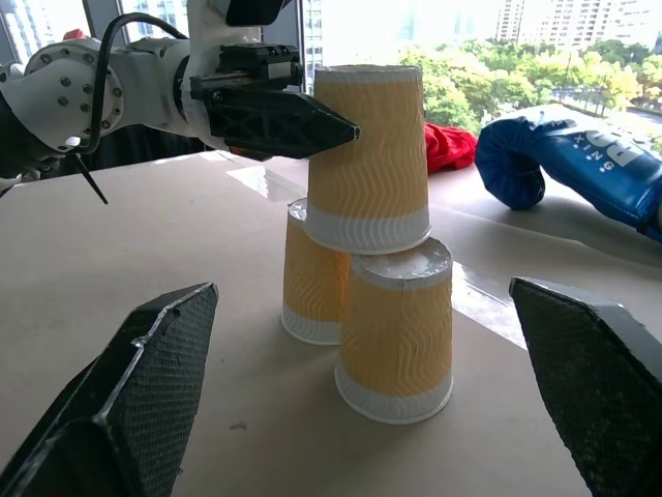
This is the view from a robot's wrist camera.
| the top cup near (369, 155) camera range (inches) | 7.6 |
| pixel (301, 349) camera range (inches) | 10.5 |
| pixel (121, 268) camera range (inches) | 14.9 |
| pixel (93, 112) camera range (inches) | 10.0 |
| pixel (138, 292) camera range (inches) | 13.4 |
